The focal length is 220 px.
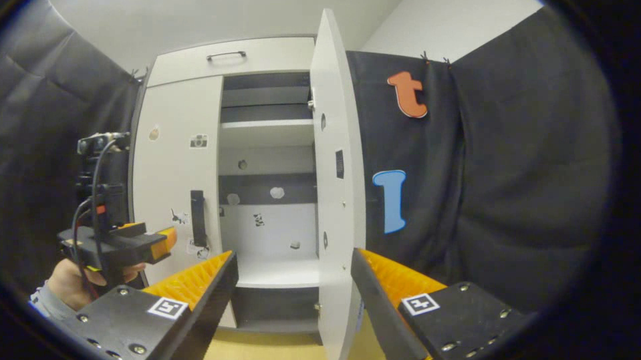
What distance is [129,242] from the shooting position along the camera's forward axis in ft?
0.568

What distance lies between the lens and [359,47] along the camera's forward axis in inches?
76.59

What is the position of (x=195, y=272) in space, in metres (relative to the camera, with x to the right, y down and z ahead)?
(-0.076, 0.069, 0.107)

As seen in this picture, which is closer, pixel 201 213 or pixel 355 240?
pixel 355 240

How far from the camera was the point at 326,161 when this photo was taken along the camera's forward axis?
1.214ft

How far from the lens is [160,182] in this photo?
41.7 cm

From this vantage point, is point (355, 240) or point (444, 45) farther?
point (444, 45)

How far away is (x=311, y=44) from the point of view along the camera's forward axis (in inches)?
19.85

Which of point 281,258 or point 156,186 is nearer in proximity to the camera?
point 156,186

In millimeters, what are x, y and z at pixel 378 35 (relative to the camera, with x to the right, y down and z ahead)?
(639, -1581, 1599)

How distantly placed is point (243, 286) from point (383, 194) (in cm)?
64.7

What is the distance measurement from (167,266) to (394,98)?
1.086m

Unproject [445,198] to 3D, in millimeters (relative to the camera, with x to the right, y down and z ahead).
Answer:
(573, 105, 858)

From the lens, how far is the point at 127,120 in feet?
2.453

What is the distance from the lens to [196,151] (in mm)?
437

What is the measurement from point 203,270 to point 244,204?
66.9 cm

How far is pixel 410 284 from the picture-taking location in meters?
0.105

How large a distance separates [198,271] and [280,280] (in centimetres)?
45.5

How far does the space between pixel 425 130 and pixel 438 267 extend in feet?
2.486

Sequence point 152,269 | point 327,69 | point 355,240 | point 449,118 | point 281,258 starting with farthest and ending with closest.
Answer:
1. point 449,118
2. point 281,258
3. point 152,269
4. point 327,69
5. point 355,240

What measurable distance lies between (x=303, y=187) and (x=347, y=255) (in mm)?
540

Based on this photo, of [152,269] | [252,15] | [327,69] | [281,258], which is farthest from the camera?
[252,15]

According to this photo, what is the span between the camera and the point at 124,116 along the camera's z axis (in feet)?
2.361
